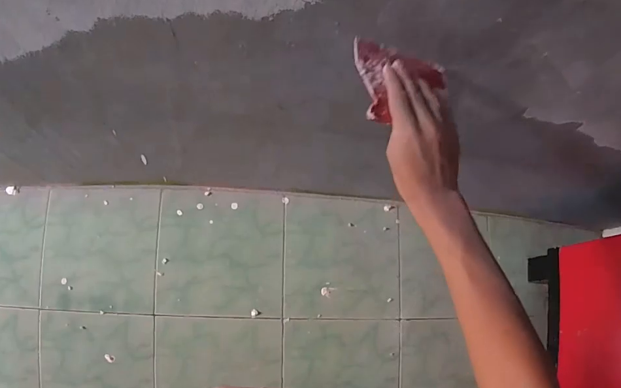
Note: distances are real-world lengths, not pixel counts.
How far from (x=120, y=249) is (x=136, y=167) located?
0.655ft

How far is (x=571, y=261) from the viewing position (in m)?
0.871

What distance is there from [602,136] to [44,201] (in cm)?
119.5

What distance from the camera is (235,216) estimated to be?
929 mm

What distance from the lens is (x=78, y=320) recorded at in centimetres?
78.0

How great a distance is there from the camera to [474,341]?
1.070 ft

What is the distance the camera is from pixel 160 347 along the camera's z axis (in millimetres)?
806

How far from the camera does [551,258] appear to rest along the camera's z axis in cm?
95.9

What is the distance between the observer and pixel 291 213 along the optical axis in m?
0.967

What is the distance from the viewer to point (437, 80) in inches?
18.44

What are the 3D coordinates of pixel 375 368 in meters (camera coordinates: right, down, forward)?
(0.161, 0.417, 0.899)

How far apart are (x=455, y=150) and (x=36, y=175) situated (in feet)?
2.934

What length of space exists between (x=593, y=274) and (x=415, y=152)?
0.720m

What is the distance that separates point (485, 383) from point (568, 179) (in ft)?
2.463

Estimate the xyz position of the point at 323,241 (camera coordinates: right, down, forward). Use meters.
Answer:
(0.031, 0.113, 0.956)

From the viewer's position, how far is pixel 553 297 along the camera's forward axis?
0.927 metres

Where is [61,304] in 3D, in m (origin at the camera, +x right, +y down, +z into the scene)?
(-0.581, 0.230, 0.779)

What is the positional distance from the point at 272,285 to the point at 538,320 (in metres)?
0.821
